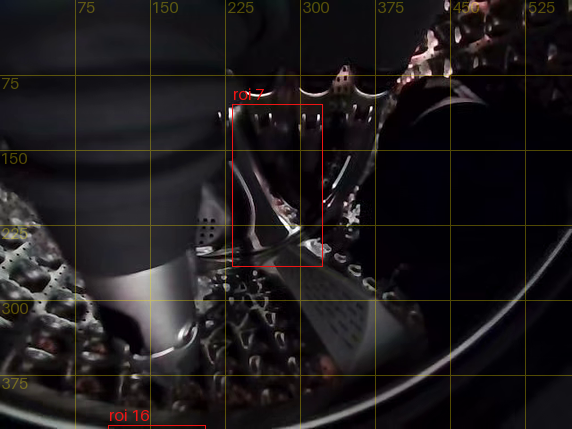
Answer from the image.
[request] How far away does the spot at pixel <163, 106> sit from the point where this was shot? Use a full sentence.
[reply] The photo places the spot at pixel <163, 106> at a depth of 2.2 inches.
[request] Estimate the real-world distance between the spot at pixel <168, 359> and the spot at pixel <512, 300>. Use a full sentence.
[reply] The actual distance between the spot at pixel <168, 359> and the spot at pixel <512, 300> is close to 6.7 inches.
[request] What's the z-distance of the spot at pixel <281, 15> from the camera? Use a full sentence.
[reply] Relative to the camera, the spot at pixel <281, 15> sits at a depth of 2.8 inches.
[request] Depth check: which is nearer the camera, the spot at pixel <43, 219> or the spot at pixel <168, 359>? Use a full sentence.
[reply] Measured from the camera, the closer of the spot at pixel <43, 219> and the spot at pixel <168, 359> is the spot at pixel <43, 219>.
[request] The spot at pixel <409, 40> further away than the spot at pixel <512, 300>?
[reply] no
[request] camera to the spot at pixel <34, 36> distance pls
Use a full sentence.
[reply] Seen from the camera, the spot at pixel <34, 36> lies at a depth of 1.7 inches.
